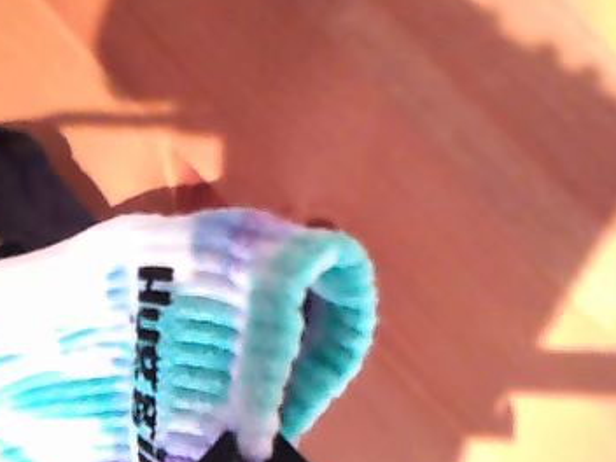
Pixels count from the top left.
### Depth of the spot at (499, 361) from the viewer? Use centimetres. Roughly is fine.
~20 centimetres

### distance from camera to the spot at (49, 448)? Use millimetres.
~170 millimetres

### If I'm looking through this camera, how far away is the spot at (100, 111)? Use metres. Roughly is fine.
~0.20 metres

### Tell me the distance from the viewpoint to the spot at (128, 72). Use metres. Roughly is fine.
~0.20 metres

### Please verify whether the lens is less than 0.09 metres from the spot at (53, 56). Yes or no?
no

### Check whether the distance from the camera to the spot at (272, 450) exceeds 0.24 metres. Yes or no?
no

